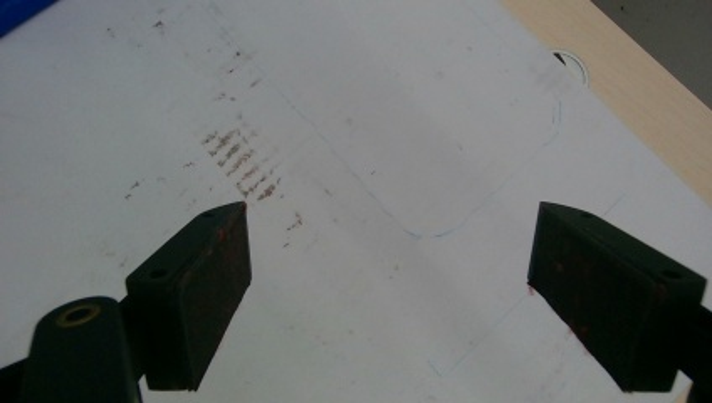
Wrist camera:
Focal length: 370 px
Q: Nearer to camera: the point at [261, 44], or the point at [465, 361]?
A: The point at [465, 361] is closer.
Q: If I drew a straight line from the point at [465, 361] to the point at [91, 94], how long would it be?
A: I get 364 mm.
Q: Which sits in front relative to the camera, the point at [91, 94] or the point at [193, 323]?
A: Closer: the point at [193, 323]
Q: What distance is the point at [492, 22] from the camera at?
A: Its depth is about 324 mm.
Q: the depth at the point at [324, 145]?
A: Estimated at 297 mm.
